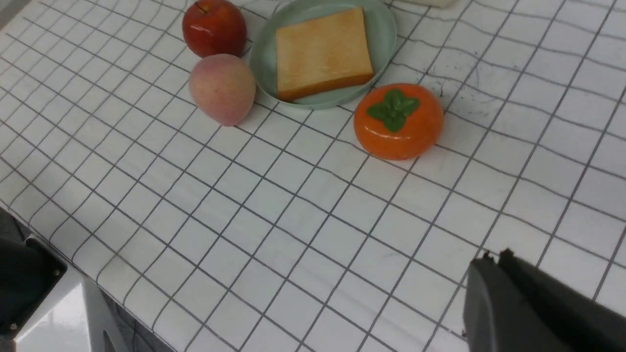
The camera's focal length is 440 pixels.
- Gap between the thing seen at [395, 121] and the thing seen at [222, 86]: 133 mm
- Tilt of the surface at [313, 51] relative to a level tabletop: 4 deg
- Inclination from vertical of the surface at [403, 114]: 84 deg
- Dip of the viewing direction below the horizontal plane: 57 deg
